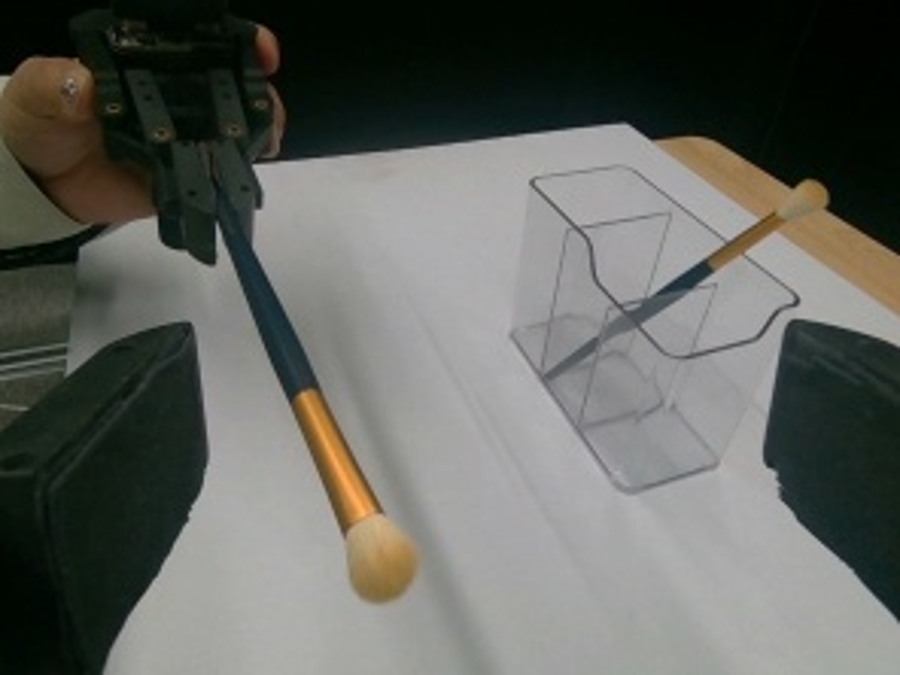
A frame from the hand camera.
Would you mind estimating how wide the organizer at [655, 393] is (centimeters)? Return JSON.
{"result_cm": 13.1}
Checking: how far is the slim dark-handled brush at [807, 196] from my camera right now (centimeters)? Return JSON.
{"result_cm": 25.9}
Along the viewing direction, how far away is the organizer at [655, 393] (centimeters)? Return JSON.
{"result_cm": 26.7}
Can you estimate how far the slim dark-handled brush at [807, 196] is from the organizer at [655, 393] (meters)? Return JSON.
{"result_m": 0.098}
